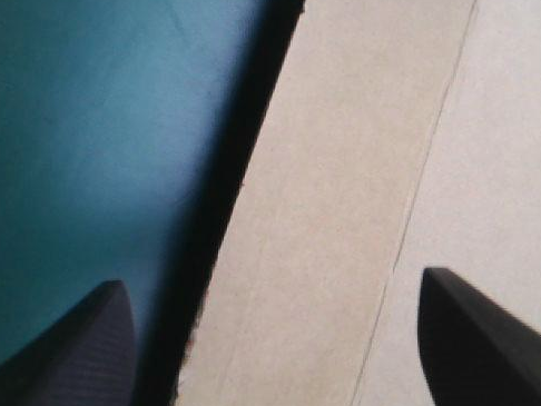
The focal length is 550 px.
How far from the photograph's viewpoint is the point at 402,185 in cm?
26.8

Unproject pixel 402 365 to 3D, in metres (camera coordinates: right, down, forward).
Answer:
(0.063, 0.078, 0.272)

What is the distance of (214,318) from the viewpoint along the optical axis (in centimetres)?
23.5

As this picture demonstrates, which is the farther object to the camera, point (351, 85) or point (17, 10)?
point (351, 85)

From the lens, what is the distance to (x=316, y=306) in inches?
9.95

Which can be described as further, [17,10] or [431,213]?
[431,213]

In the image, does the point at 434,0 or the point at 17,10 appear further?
the point at 434,0

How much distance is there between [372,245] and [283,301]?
0.169 feet

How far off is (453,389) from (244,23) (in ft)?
0.577

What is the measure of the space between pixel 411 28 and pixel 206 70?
0.108m

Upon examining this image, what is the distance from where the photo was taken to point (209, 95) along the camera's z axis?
228mm

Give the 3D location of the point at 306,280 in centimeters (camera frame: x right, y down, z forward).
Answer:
(1.6, 3.5, 25.1)

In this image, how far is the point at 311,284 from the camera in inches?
9.90

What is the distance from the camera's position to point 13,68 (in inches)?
7.88

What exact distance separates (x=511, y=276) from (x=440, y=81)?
4.35 inches

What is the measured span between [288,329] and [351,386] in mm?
42

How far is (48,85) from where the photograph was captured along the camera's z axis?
0.205m

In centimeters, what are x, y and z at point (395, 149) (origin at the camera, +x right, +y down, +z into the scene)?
(6.1, -2.6, 26.6)

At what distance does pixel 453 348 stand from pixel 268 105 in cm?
15.7

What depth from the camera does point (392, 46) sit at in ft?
0.861

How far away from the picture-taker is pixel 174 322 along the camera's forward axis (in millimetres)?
227
